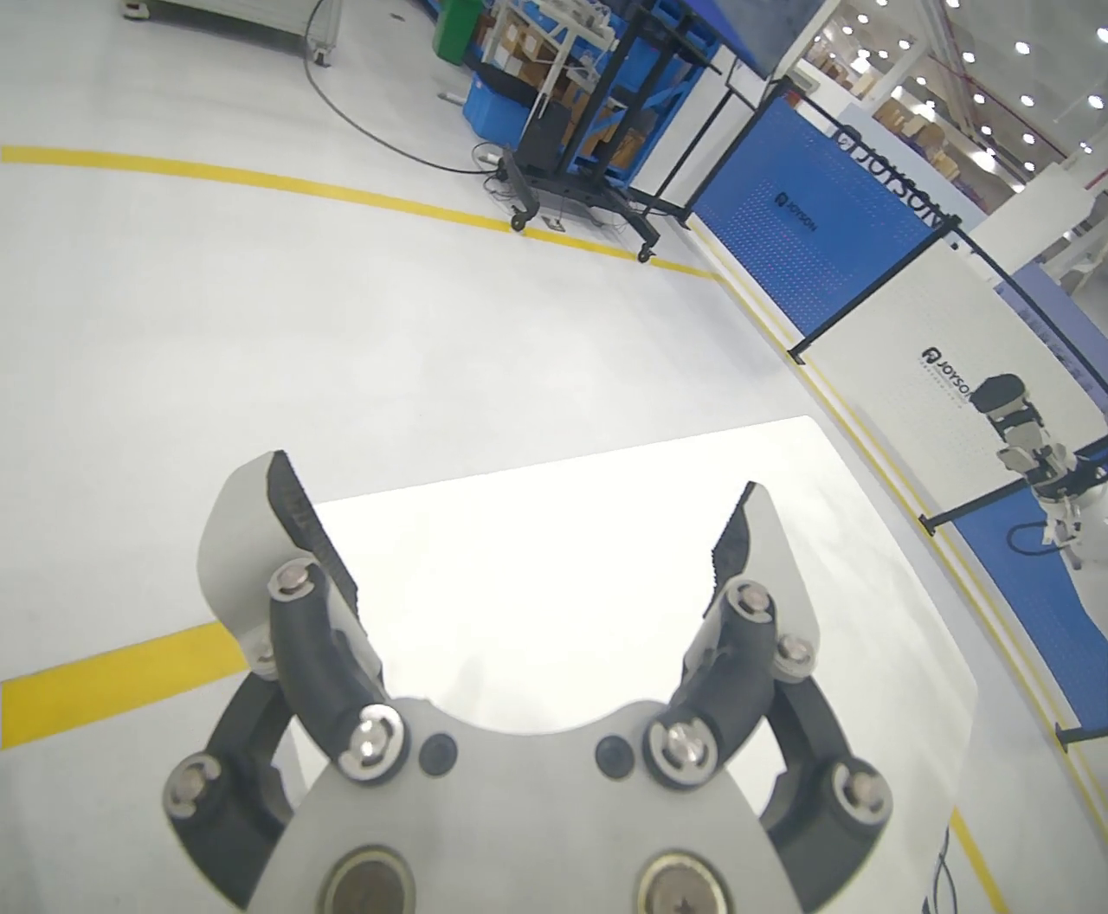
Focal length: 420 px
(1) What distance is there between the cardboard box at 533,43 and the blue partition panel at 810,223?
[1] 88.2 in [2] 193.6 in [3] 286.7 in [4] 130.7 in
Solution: [1] 88.2 in
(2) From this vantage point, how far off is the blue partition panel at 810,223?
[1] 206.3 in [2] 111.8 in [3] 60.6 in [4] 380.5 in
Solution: [2] 111.8 in
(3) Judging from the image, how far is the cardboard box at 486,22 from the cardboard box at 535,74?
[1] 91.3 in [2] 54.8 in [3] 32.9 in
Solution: [3] 32.9 in
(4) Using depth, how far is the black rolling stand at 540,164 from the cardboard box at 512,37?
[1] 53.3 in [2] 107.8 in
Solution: [1] 53.3 in
